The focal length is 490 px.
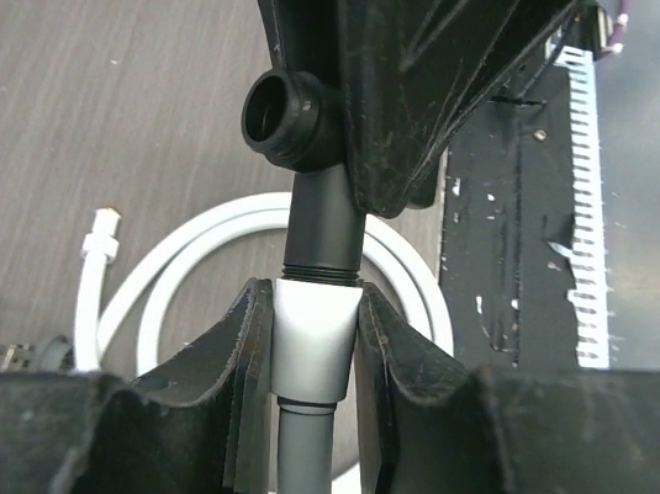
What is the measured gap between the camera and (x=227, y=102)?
15.68 inches

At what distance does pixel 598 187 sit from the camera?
39.5 centimetres

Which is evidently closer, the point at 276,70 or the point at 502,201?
the point at 276,70

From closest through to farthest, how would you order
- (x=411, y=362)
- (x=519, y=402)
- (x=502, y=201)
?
(x=519, y=402) < (x=411, y=362) < (x=502, y=201)

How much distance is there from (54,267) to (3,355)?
0.349 feet

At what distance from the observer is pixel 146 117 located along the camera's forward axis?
1.277 ft

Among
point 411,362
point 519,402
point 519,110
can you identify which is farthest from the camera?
point 519,110

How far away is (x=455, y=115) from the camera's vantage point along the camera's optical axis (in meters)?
0.12

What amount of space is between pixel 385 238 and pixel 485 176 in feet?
0.34

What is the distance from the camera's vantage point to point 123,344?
1.090 ft

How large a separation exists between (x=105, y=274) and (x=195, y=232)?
0.235 feet

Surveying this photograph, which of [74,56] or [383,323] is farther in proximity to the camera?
[74,56]

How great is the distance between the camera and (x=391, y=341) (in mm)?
95

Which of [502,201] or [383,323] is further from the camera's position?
[502,201]

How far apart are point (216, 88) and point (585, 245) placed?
32.4 cm

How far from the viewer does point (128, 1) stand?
425mm

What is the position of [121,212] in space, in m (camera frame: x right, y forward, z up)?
(-0.158, 0.363, 0.026)

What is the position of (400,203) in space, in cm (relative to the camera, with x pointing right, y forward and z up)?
(1.7, 12.1, 1.1)

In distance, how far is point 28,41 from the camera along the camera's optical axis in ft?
1.33

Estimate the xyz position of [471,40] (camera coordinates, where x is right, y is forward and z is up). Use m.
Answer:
(0.031, 0.105, 0.045)

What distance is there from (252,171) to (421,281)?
0.509 feet

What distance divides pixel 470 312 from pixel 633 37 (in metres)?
0.32

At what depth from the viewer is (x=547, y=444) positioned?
1.25 inches
